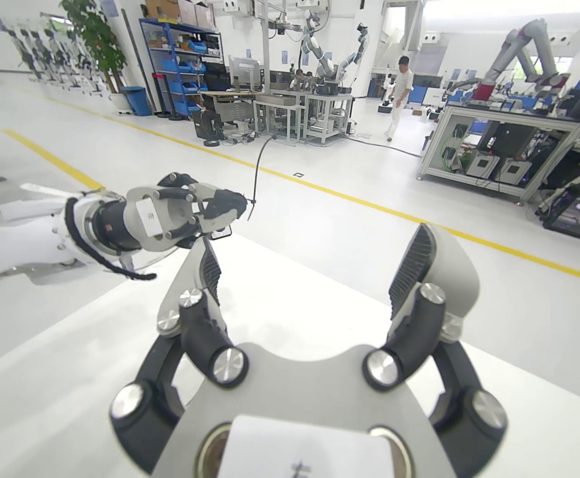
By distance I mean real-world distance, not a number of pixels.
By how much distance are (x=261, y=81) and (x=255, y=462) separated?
15.773ft

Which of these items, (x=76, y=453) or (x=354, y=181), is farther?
(x=354, y=181)

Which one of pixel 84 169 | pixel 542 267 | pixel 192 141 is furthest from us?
pixel 192 141

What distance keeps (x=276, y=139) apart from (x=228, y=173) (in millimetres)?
1642

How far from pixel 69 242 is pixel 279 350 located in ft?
1.175

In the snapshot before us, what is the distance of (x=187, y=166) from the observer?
2629 mm

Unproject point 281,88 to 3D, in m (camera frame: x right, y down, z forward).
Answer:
(-0.512, -2.635, 3.917)

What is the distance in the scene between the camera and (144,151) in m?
2.911

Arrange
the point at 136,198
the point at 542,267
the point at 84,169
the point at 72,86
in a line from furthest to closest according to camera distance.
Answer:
the point at 72,86 → the point at 84,169 → the point at 542,267 → the point at 136,198

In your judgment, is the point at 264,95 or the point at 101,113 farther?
the point at 101,113

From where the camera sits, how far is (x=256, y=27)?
428.2 centimetres

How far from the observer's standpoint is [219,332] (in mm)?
69

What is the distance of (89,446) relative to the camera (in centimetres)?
27.8

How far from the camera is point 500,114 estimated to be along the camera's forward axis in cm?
222.2

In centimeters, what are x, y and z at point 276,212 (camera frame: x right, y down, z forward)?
(-29.8, -10.2, 196.3)

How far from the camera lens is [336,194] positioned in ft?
7.710

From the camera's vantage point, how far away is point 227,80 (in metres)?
4.005

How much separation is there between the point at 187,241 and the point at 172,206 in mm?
41

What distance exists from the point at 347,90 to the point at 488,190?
312.2 cm

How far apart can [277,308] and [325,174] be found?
249.1 cm

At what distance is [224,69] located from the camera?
408.2 centimetres

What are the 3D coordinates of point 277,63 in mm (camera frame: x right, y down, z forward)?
(-650, -3481, 4376)

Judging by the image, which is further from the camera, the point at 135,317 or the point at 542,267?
the point at 542,267
